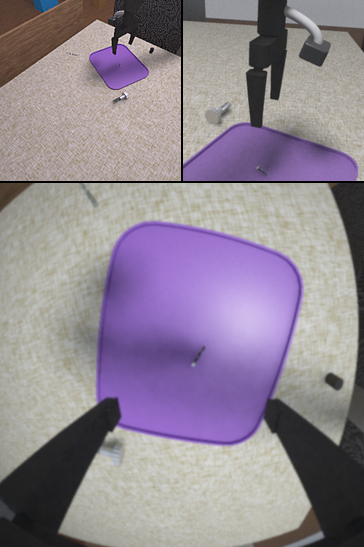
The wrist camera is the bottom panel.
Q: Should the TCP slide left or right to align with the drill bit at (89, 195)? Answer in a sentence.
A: Relative to my fingers, the drill bit at (89, 195) is on my left.
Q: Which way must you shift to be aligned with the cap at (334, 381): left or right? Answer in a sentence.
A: To line up with the cap at (334, 381), the gripper must shift right.
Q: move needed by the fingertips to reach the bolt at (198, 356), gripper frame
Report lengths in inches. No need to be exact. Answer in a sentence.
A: Expressed in the hand's own frame, the displacement to the bolt at (198, 356) is 0 inches right, 0 inches up and 5 inches forward.
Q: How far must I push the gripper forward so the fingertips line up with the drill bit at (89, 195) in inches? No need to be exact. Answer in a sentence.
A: To be level with the drill bit at (89, 195), the gripper must still advance 4 inches.
